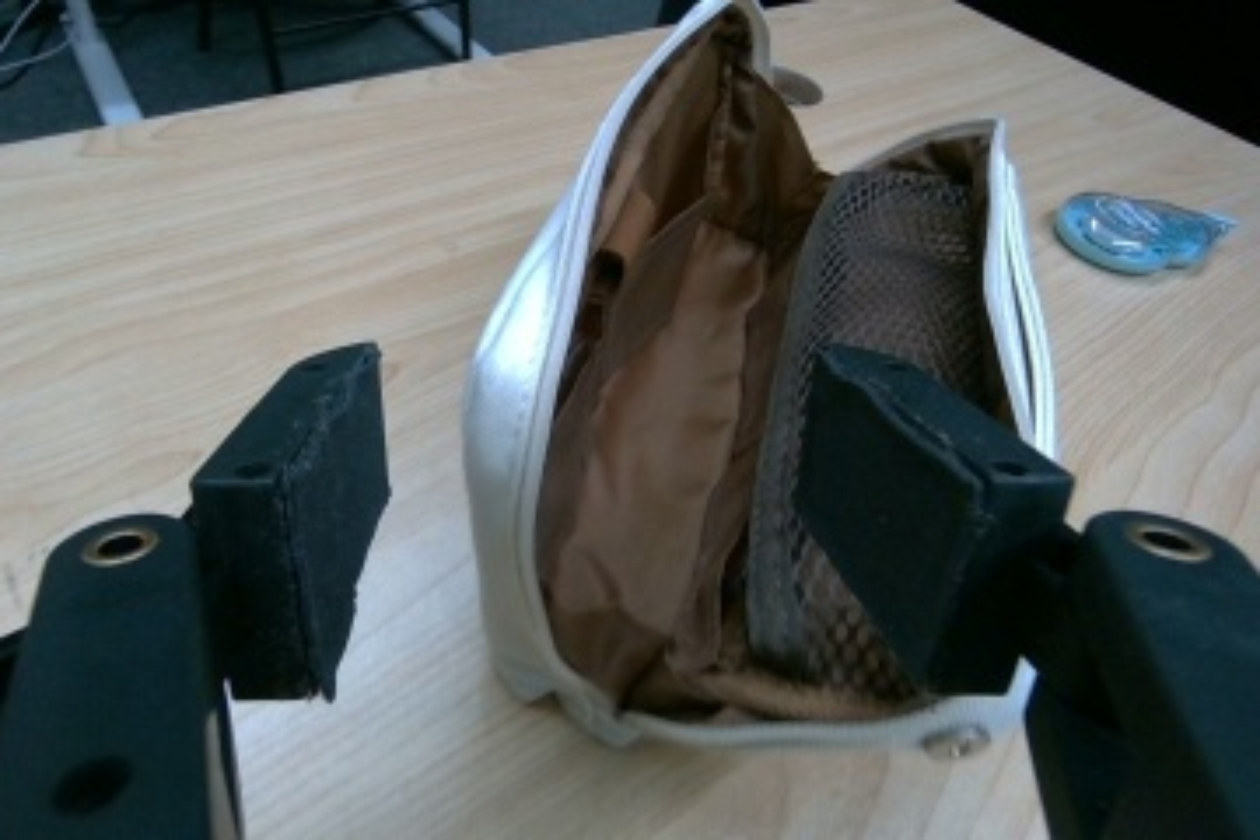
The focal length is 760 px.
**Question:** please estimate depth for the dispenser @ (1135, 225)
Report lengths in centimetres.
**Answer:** It's about 35 centimetres away.

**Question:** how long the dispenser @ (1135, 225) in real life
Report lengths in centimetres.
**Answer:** Roughly 8 centimetres at its longest.

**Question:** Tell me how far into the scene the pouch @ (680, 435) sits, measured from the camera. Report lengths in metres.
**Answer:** Depth: 0.25 metres.

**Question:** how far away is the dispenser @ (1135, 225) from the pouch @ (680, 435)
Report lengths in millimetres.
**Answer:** My estimate is 273 millimetres.

